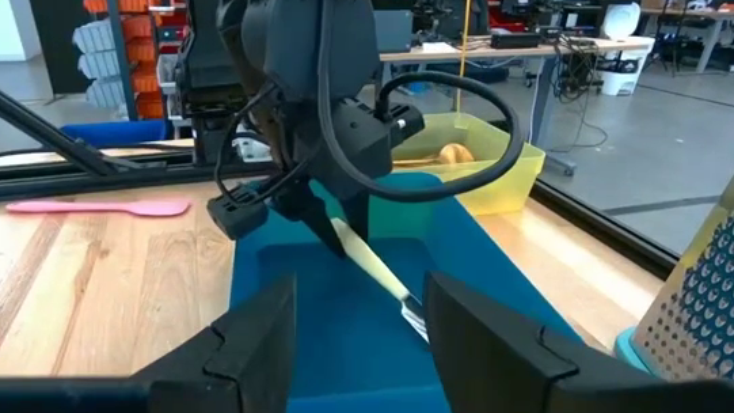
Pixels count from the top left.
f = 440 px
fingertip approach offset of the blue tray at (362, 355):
15.3 centimeters
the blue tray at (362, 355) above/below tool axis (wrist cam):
down: 14.2 centimeters
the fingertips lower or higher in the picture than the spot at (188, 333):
higher
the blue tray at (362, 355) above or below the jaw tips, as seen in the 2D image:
below
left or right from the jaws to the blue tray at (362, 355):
right
